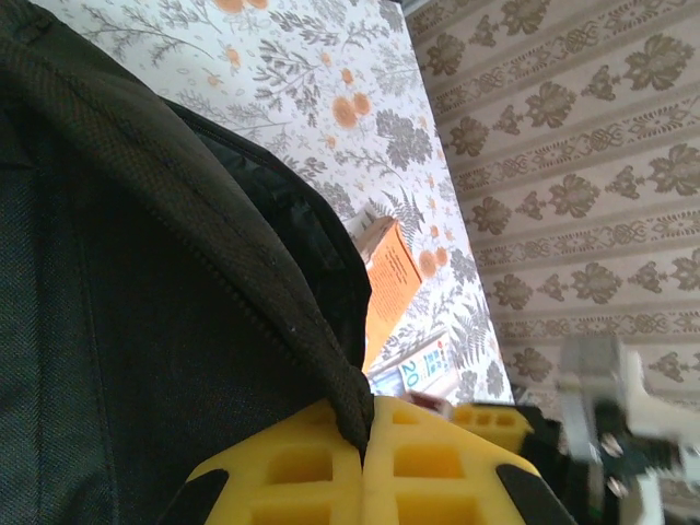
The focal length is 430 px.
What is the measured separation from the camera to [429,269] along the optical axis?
0.620 meters

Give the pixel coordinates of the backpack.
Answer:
(132, 275)

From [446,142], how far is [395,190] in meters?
0.226

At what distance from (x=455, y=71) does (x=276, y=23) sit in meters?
0.348

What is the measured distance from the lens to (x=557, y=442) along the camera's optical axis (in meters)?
0.211

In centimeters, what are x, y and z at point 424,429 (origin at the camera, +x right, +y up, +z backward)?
(1.3, -2.9, -7.5)

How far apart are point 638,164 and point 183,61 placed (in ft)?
1.910

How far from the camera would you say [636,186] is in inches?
23.18

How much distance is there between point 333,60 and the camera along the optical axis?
0.536 meters

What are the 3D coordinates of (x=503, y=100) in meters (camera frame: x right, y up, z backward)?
(0.237, 0.258, -0.670)

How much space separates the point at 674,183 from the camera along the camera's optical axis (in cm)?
56.0

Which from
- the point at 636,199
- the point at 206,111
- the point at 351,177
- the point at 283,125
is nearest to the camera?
the point at 206,111

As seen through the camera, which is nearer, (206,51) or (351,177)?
(206,51)

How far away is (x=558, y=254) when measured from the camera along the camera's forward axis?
26.88 inches

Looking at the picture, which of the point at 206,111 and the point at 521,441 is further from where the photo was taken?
the point at 206,111

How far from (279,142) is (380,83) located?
0.735 feet

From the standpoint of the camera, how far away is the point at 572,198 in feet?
2.119

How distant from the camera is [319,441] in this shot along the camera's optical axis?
72 mm
